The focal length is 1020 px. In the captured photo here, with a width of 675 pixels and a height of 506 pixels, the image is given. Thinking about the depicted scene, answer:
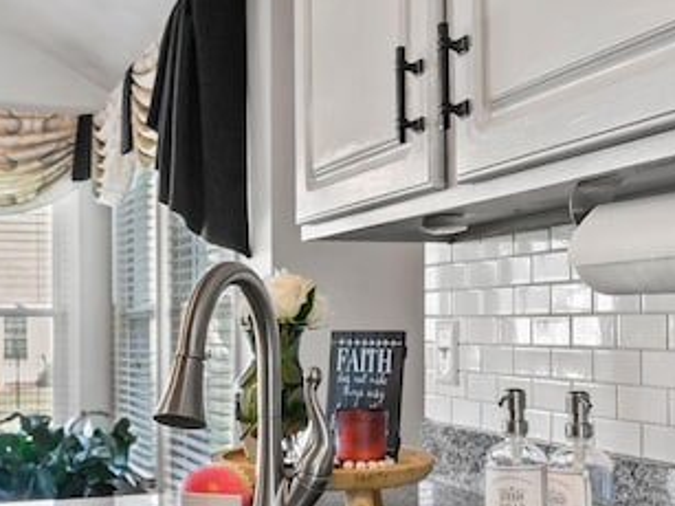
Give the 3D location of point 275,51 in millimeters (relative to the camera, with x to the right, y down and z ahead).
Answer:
(-188, -604, 3090)

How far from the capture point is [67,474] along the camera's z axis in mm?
4570

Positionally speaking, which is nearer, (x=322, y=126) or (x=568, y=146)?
(x=568, y=146)

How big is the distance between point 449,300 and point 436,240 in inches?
5.5

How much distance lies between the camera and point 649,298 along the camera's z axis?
1422 mm

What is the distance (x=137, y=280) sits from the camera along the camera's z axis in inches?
211

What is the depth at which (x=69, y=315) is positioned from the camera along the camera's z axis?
5.82m

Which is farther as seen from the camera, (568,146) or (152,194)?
(152,194)

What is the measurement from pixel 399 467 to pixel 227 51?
81.9 inches

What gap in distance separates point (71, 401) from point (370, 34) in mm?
4763

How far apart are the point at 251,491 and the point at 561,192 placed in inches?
25.1

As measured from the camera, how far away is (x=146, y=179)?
5.14 metres

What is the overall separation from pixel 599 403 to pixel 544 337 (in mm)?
163

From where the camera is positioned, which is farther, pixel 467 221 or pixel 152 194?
pixel 152 194

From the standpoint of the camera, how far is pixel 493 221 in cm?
160

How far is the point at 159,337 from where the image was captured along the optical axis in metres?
4.72

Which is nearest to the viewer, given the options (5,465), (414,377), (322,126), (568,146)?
(568,146)

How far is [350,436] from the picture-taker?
1.52 meters

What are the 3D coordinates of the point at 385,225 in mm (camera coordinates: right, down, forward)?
(72, -41, 1551)

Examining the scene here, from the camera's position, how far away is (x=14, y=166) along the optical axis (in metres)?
5.61

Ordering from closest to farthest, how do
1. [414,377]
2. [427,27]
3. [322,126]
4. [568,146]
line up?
[568,146], [427,27], [322,126], [414,377]

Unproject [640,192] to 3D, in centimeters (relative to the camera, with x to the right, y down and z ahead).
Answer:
(33, -6, 113)

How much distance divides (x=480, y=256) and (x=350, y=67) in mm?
513
